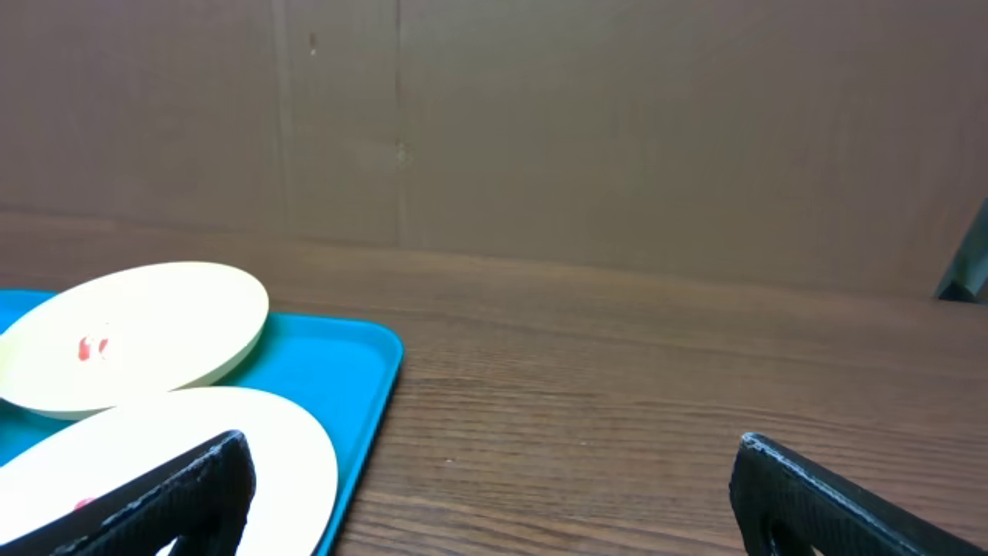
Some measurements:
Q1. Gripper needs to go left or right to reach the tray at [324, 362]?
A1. left

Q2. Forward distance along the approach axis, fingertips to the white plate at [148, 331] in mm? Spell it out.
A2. two hundred eighty-eight millimetres

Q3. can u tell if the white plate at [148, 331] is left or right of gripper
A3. left

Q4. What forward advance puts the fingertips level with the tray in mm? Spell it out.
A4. two hundred seventy-two millimetres

